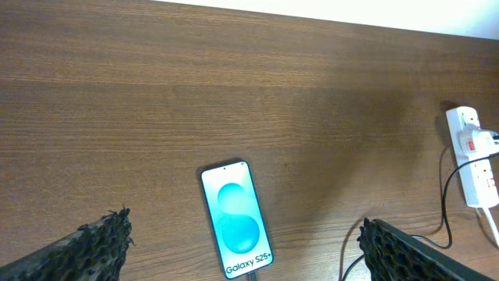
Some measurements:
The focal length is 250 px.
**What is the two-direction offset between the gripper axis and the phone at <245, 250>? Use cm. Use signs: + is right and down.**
-0.6, 23.2

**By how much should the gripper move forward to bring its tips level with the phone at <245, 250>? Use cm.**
18.8

